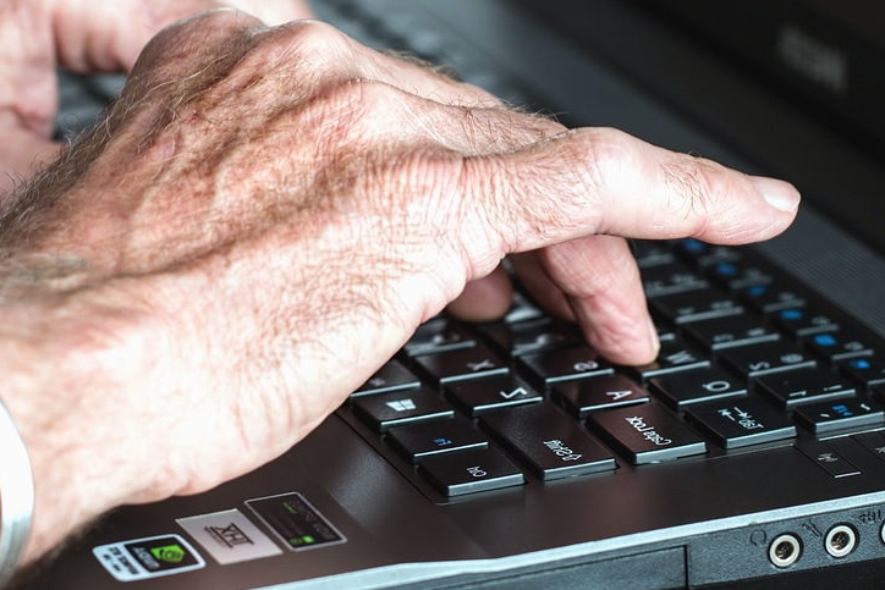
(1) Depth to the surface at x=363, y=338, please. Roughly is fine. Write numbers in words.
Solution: Forty-two centimetres
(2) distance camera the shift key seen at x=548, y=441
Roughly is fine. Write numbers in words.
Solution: Forty-four centimetres
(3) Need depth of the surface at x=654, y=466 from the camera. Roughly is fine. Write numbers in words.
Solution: Forty-three centimetres
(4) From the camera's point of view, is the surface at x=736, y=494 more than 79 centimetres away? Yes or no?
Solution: No
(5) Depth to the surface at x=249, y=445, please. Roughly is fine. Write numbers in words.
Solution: Forty-two centimetres
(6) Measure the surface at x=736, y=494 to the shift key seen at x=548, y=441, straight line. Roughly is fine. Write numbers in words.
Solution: Four centimetres
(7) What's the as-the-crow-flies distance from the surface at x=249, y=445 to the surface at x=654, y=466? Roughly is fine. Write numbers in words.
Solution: Eight centimetres
